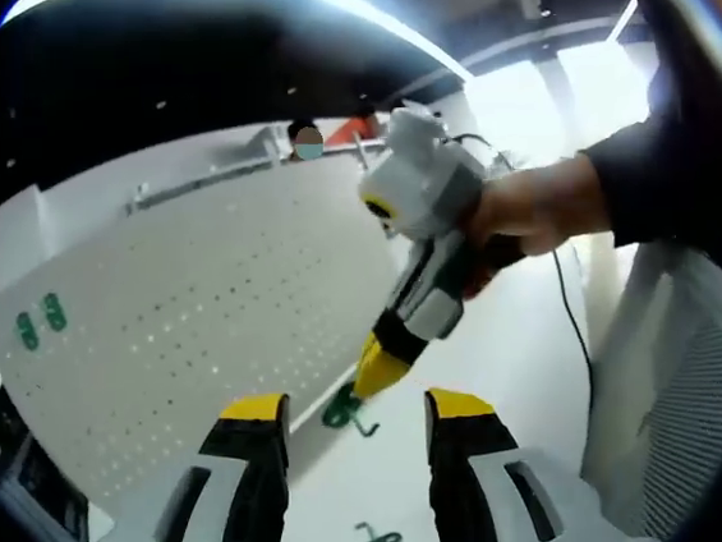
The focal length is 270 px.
<question>Depth to the green hook at x=346, y=412, please. Reply in plain English.</question>
<answer>Looks like 0.181m.</answer>
<question>How much farther away does pixel x=463, y=78 sit than pixel x=290, y=51? Reply in plain English.</question>
<answer>Close to 1.798m.</answer>
<question>The white pegboard mounting plate at x=183, y=338 is how far from the camera? Reply in plain English.</question>
<answer>0.269m.</answer>
<question>Please tell me the depth of pixel x=265, y=221 as seen from the camera. Reply in plain English.</question>
<answer>Depth: 0.372m.</answer>
<question>Estimate depth: pixel x=516, y=426. Reply in plain English.</question>
<answer>Looks like 0.222m.</answer>
<question>For pixel x=539, y=125 and pixel x=142, y=247, which is farther from the camera? Reply in plain English.</question>
<answer>Pixel x=539, y=125.</answer>
<question>Report the point-to-point distance between pixel x=290, y=51 and the white pegboard mounting plate at x=183, y=338. Reply in plain English.</question>
<answer>approx 2.943m</answer>
<question>How much distance separates the camera from pixel x=261, y=146? Reply in plain English.</question>
<answer>2.533m from the camera.</answer>
